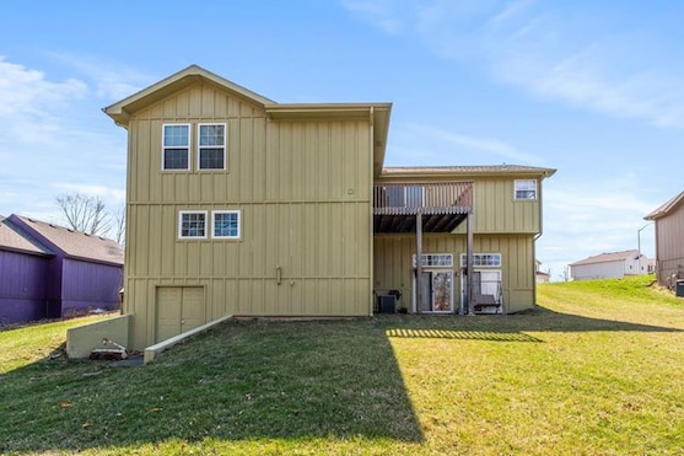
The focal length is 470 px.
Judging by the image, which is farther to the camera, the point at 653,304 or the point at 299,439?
the point at 653,304

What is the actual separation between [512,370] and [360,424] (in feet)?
9.87

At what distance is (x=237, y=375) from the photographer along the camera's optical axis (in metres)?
7.23

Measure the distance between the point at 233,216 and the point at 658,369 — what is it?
1057 cm

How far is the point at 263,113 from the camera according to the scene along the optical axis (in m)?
13.9

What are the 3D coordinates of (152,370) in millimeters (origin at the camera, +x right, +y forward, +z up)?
(-3274, 8088, -2461)

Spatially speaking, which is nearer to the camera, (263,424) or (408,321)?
(263,424)

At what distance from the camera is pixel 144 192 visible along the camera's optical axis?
543 inches

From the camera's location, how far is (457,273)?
18.0m

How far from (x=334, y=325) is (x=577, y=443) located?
300 inches

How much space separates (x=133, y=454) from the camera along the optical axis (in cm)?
480

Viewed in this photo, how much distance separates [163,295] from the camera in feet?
45.0

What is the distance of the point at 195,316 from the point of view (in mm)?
13586

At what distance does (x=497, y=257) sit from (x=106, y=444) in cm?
1567

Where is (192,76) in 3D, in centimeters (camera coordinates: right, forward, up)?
(-440, 1365, 443)

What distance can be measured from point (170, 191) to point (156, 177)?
0.59m

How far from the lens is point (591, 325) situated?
12.1 m

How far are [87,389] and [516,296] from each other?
49.1ft

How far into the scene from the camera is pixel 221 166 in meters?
13.9

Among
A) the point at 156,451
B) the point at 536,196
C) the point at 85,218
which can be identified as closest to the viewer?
the point at 156,451

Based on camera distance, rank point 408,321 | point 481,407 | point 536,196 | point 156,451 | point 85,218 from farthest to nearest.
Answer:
point 85,218 → point 536,196 → point 408,321 → point 481,407 → point 156,451

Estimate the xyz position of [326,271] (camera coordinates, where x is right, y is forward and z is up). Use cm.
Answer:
(-47, 1355, -124)
